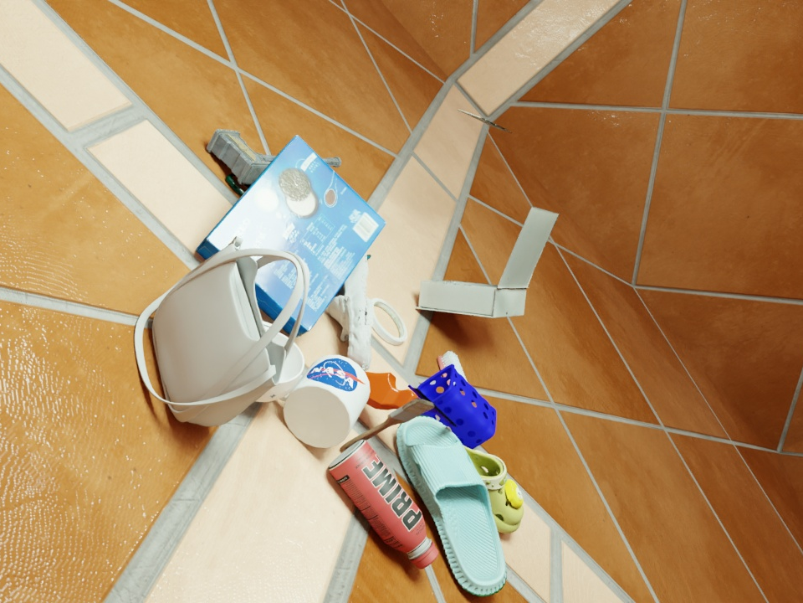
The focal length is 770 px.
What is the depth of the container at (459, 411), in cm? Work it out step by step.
Edge pixels: (428, 377), (487, 440)
Actual size across the view ≈ 14.3 cm
Size in pixels = √((487 − 428)² + (440 − 377)²) = 86 px
Depth = focal length × actual size ÷ size in pixels = 770 × 14.3 ÷ 86 = 128.0 cm
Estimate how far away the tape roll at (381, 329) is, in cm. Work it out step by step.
Edge pixels: (367, 300), (404, 342)
Actual size across the view ≈ 9.9 cm
Size in pixels = √((404 − 367)² + (342 − 300)²) = 56 px
Depth = focal length × actual size ÷ size in pixels = 770 × 9.9 ÷ 56 = 136.1 cm
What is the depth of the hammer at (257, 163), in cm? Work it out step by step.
Edge pixels: (212, 135), (338, 167)
Actual size across the view ≈ 23.2 cm
Size in pixels = √((338 − 212)² + (167 − 135)²) = 130 px
Depth = focal length × actual size ÷ size in pixels = 770 × 23.2 ÷ 130 = 137.4 cm
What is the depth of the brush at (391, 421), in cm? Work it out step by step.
Edge pixels: (340, 448), (432, 402)
Actual size across the view ≈ 13.6 cm
Size in pixels = √((432 − 340)² + (448 − 402)²) = 103 px
Depth = focal length × actual size ÷ size in pixels = 770 × 13.6 ÷ 103 = 101.7 cm
